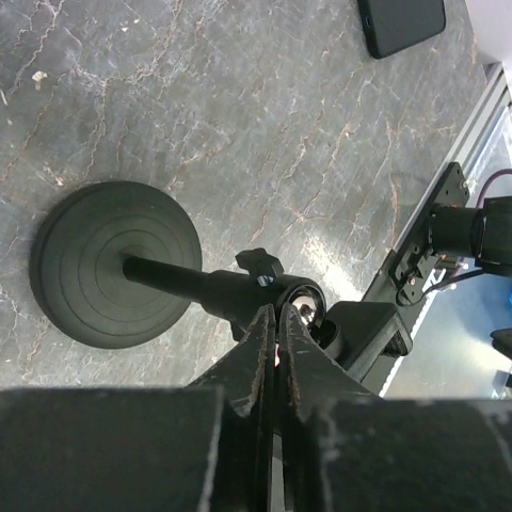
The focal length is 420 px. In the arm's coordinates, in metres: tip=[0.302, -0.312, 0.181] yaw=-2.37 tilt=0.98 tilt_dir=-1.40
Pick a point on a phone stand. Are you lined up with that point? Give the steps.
Phone stand: at (111, 261)
Going straight down, the gripper lands at: (132, 267)
Offset right in the image ≈ -0.007 m
Offset up in the image ≈ 0.003 m
Image right, in the arm's axes = (cos(yaw), sin(yaw)) = (cos(-2.37), sin(-2.37)) = (-0.717, -0.697)
Image up, in the arm's axes = (-sin(yaw), cos(yaw)) = (0.697, -0.717)
Move = offset right × image right + offset up × image up = -0.007 × (-0.717, -0.697) + 0.003 × (0.697, -0.717) = (0.007, 0.003) m
Target = tip + move = (0.302, -0.312) + (0.007, 0.003) = (0.309, -0.309) m
Length of the move = √(0.007² + 0.003²) = 0.008 m
Lined up (within 0.02 m)? 0.008 < 0.02, so yes
